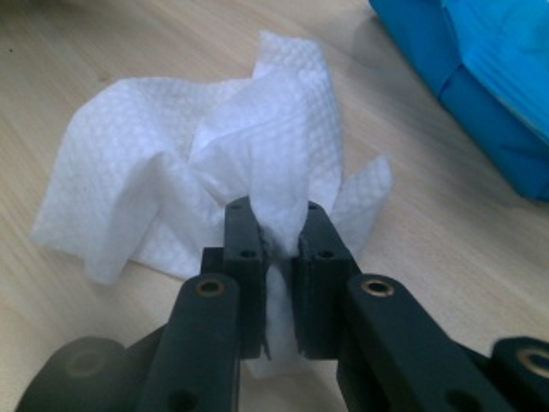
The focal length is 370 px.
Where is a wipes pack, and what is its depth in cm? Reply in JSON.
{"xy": [505, 55], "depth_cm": 10.0}
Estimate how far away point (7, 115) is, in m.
0.156
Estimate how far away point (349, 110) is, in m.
0.141
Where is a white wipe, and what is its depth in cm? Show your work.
Pixel: (179, 145)
Edge pixels: (51, 176), (339, 141)
Apparent span = sqrt((339 - 51)^2 + (176 - 141)^2) = 290 px
Physical span ≈ 8.0 cm
Depth = focal length * physical span / apparent span = 370 * 8.0 / 290 = 10.2 cm
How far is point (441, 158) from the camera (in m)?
0.128
